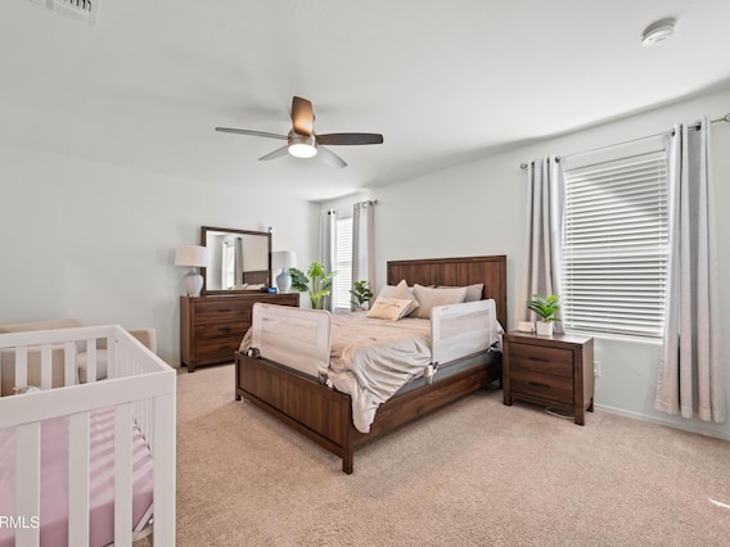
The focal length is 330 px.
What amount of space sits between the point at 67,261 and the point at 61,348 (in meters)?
1.77

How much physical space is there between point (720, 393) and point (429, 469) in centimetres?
215

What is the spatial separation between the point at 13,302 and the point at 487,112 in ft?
16.2

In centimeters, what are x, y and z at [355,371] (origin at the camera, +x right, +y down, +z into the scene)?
(-6, 62, 210)

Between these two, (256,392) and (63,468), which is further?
(256,392)

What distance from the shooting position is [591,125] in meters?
3.04

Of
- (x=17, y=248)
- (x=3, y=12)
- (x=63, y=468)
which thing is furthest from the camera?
(x=17, y=248)

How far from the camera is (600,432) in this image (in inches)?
101

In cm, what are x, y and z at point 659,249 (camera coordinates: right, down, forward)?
(239, -19, 276)

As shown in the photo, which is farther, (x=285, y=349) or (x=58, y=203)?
(x=58, y=203)

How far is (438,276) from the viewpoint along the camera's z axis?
420cm

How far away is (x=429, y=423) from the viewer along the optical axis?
2685 millimetres

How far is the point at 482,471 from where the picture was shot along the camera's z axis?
6.64ft

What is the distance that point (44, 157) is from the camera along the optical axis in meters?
3.54

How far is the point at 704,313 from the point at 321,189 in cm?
439

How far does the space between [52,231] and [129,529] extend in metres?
4.03

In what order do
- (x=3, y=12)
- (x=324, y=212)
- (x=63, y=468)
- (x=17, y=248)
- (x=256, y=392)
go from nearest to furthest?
(x=63, y=468)
(x=3, y=12)
(x=256, y=392)
(x=17, y=248)
(x=324, y=212)

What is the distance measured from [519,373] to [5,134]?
5.20 meters

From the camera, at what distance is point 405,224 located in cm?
467

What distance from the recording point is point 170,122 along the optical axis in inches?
113

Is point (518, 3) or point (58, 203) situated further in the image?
point (58, 203)

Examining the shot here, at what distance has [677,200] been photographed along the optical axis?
2589 mm

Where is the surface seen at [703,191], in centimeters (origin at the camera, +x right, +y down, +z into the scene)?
(247, -60, 249)
